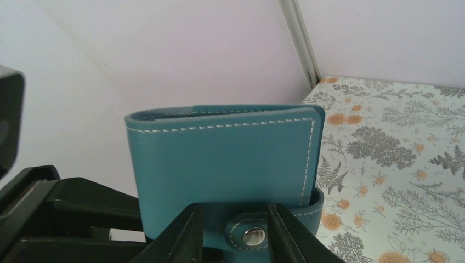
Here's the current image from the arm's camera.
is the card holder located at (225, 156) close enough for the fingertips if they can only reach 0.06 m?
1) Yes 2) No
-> 1) Yes
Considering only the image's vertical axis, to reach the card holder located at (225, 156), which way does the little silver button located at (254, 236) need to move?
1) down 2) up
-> 2) up
